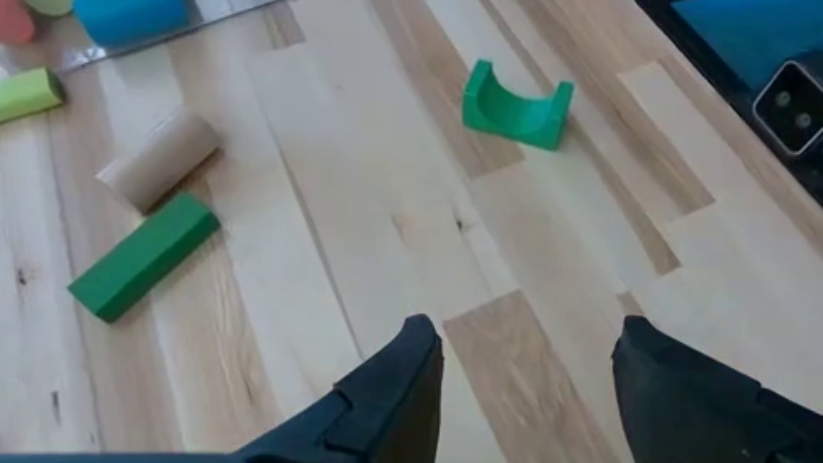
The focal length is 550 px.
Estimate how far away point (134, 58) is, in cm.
36.0
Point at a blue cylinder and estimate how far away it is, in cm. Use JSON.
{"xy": [136, 11], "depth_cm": 34.4}
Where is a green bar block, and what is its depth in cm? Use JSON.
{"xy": [173, 231], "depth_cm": 28.5}
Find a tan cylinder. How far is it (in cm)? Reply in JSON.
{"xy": [143, 175], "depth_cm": 28.9}
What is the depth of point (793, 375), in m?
0.272
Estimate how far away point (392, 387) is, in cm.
7.4
